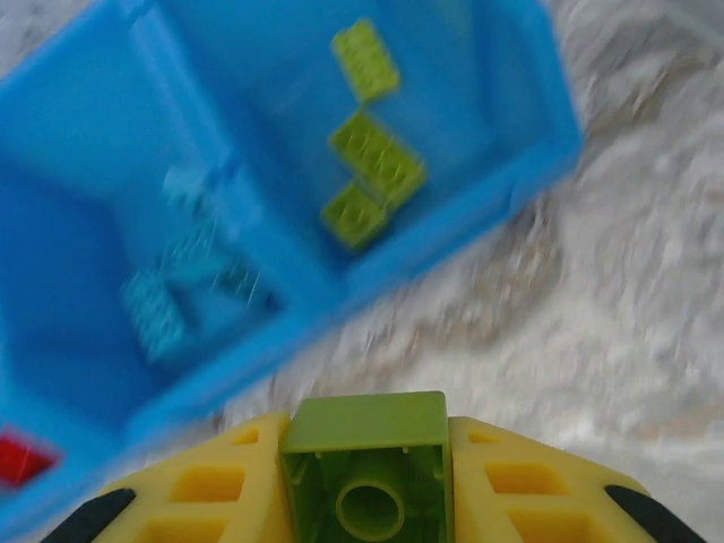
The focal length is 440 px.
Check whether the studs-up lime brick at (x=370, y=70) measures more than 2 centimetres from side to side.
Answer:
yes
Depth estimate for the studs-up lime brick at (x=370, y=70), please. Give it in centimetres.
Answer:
Its depth is about 31.2 centimetres.
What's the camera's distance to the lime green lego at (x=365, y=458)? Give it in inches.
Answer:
That's 3.1 inches.
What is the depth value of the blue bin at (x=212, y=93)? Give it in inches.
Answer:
Approximately 8.9 inches.
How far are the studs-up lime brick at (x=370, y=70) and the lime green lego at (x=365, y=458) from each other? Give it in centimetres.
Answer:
Best guess: 29.2 centimetres.
